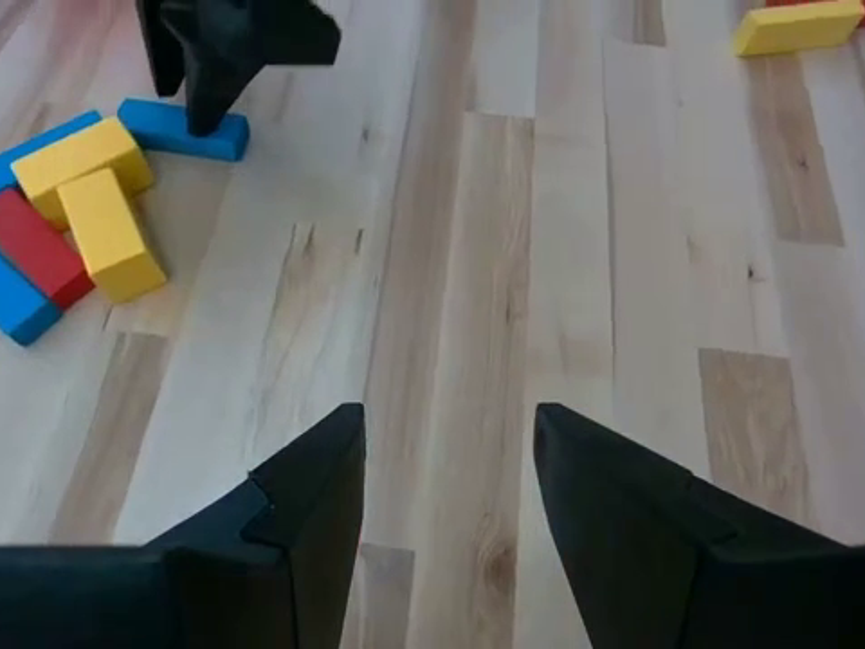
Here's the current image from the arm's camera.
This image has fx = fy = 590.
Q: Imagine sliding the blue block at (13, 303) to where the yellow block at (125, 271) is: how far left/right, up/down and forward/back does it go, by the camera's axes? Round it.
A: 5 centimetres to the right, 2 centimetres up, 0 centimetres forward
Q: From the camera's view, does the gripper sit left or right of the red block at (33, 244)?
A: right
